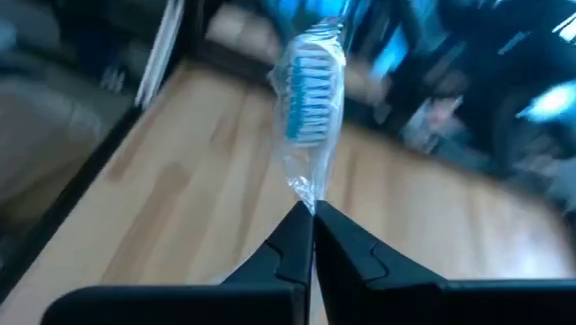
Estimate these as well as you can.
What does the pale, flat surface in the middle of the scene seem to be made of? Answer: Light-coloured wood
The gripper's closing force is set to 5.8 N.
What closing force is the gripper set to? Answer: The gripper's closing force is set to 5.8 N.
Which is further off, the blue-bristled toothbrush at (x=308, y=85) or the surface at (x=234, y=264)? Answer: the surface at (x=234, y=264)
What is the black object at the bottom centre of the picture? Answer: It is a gripper with its jaws closed together.
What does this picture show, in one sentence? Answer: A black gripper holds a toothbrush in clear wrapping above a light wooden surface, with a dark, blurry, cluttered background.
